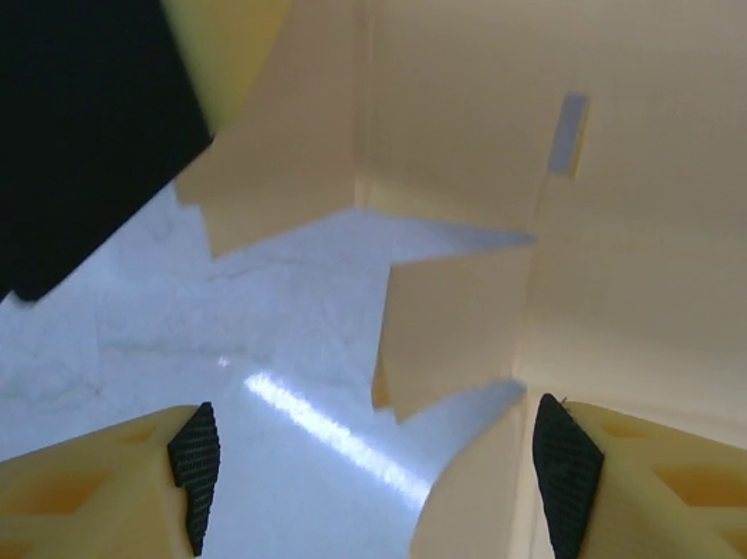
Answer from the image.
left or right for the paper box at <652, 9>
Right.
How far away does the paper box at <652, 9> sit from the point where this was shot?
110 mm.
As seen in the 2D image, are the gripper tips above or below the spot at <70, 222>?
Below.
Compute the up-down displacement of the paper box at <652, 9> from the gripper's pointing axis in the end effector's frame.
Up 62 mm.
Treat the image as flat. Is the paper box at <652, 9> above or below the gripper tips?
Above.
